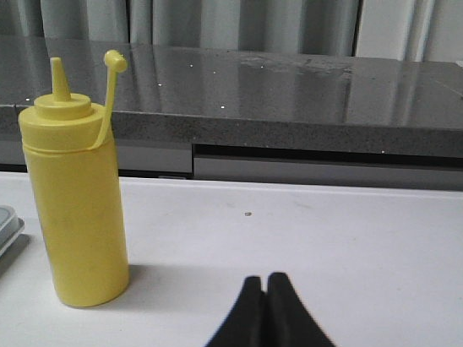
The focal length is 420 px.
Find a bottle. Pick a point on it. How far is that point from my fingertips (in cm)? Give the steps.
Where the fingertips would meet: pixel (276, 306), depth ≈ 11.7 cm
Bottle: pixel (68, 138), depth ≈ 29.4 cm
Forward = object depth − fingertip depth = 29.4 − 11.7 = 17.7 cm
Right of the fingertips ≈ -14.1 cm
Down from the fingertips ≈ -7.0 cm
Total distance = √(forward² + right² + down²) = √(17.7² + (-14.1)² + (-7.0)²) = 23.7 cm
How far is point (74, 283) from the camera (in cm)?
34.7
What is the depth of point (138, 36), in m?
1.07
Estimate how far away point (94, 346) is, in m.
0.32
